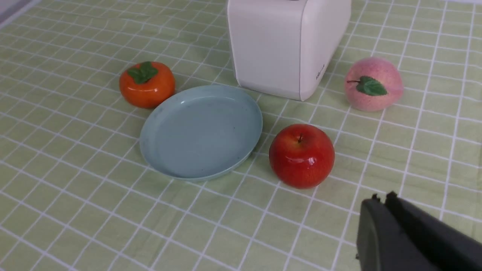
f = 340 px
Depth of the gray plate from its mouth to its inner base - 16 mm
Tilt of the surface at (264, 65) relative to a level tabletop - 89°
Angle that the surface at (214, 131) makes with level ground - 1°
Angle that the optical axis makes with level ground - 48°
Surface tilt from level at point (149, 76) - 14°
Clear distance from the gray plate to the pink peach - 125 mm
